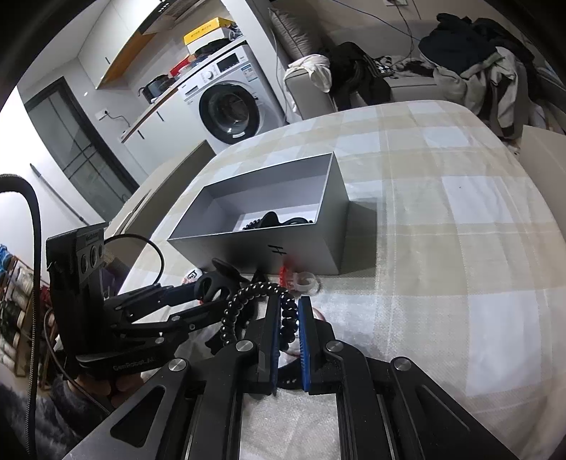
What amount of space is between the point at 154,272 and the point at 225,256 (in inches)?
8.01

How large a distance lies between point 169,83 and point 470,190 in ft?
6.681

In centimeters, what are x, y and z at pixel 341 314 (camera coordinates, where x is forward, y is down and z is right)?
(15.8, 6.5, 4.5)

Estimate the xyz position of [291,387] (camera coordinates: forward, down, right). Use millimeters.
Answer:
(127, 112, 5)

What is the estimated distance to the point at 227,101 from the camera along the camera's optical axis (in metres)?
1.308

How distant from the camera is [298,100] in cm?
99.3

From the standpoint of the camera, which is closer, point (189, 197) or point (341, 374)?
point (341, 374)

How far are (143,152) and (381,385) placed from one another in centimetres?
256.0

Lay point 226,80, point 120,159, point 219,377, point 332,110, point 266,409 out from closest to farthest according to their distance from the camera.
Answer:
point 219,377, point 266,409, point 332,110, point 226,80, point 120,159

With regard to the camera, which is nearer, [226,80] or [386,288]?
[386,288]

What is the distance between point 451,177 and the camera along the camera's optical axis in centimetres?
19.7

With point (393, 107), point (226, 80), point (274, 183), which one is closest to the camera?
point (274, 183)

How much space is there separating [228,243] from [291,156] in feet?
0.823

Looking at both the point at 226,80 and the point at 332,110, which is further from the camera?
the point at 226,80

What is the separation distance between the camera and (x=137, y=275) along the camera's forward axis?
35.2 centimetres

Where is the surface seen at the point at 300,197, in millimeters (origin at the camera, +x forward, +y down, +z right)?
(258, -38, 21)

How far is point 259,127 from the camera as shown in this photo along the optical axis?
1314 millimetres

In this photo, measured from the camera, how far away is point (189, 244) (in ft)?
0.730

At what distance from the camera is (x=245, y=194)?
28.1 cm

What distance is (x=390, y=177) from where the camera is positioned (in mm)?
240

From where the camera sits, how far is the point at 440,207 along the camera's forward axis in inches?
7.06

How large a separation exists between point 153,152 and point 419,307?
7.935 ft
